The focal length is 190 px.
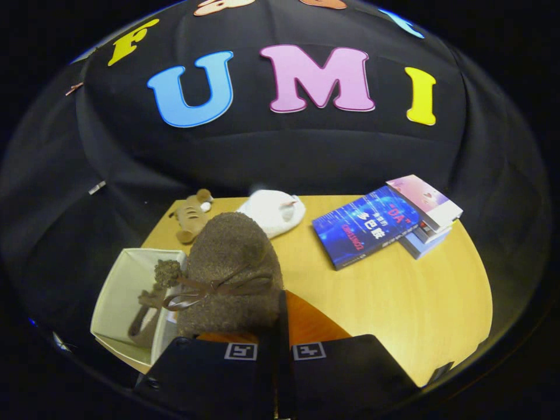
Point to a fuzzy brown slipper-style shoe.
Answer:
(230, 262)

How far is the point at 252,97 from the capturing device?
524mm

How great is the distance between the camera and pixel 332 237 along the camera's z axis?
463 mm

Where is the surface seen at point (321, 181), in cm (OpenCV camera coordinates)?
(16.4, -12.9, 73.8)

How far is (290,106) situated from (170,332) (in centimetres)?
72.6

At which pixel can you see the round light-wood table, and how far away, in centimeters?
(393, 291), 34.6 centimeters

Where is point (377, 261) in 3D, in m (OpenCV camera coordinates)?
(0.249, 0.145, 0.425)

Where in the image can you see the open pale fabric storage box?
(115,297)

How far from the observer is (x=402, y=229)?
0.40 m

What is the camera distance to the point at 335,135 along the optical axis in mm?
606

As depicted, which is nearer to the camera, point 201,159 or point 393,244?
point 393,244

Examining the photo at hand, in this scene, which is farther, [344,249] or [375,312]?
[344,249]

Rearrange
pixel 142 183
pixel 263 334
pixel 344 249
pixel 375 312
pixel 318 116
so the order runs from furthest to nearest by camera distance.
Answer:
pixel 142 183
pixel 318 116
pixel 344 249
pixel 375 312
pixel 263 334

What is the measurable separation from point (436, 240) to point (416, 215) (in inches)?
4.48

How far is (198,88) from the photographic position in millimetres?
489

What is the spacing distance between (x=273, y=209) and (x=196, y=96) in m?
0.54

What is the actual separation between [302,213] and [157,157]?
68.3cm

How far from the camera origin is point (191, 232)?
0.55 meters

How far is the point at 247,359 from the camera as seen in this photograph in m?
0.05

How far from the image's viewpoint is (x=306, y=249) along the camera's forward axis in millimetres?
496
